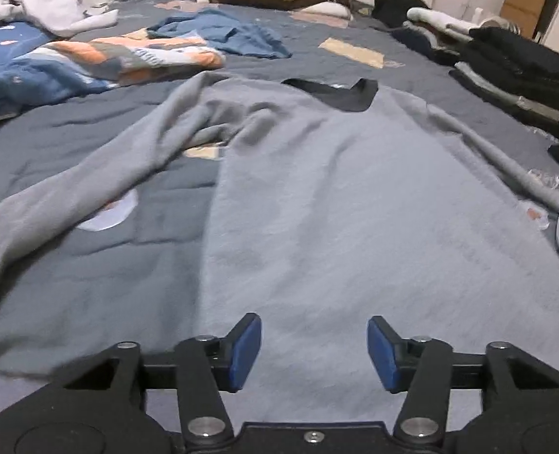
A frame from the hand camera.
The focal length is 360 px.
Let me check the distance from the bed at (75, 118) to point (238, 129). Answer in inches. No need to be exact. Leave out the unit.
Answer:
9
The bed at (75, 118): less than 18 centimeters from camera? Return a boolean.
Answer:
false
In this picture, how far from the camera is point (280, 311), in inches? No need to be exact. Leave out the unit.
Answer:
10
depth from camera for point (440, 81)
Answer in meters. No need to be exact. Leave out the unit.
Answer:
0.91
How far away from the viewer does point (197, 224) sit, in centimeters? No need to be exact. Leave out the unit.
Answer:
32
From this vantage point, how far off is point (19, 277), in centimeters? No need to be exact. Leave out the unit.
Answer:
24
